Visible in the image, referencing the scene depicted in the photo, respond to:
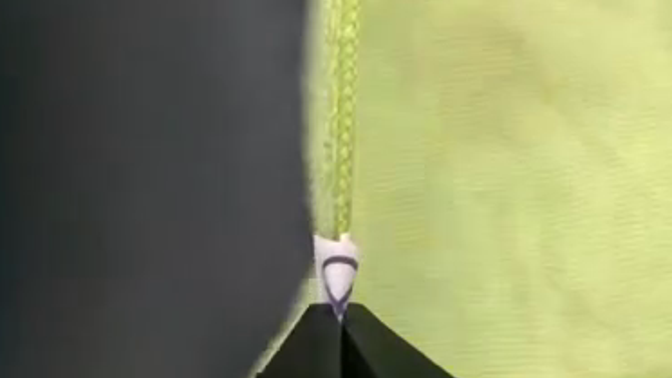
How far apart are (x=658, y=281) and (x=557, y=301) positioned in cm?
3.0

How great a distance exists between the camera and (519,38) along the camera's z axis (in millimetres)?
200

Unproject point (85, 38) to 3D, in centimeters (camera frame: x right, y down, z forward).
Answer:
(-9.1, -5.4, 20.9)

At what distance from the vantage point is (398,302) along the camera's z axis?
0.19 metres

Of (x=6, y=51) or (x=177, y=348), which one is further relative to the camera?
(x=6, y=51)

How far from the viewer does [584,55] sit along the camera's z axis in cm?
19.7

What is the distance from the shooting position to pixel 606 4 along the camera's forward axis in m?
0.20

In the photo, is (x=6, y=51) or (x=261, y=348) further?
(x=6, y=51)

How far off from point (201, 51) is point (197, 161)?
0.04 meters

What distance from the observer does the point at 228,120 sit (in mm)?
200

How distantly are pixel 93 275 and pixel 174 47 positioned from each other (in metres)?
0.09

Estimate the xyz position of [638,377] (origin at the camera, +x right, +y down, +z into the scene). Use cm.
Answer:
(9.0, 5.6, 17.8)

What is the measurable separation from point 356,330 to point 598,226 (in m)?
0.12

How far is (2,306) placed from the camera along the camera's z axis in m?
0.19

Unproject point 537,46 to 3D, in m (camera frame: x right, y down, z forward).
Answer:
(0.065, -0.046, 0.199)

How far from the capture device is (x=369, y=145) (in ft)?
0.64

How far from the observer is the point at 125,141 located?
200mm

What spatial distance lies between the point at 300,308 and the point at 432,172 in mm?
61

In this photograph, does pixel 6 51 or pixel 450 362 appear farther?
pixel 6 51

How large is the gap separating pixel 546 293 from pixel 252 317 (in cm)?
9.2

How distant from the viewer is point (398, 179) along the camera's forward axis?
19.4 centimetres
